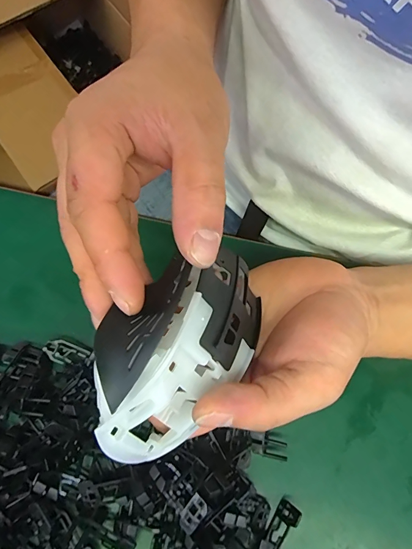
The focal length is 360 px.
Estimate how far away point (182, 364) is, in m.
0.15
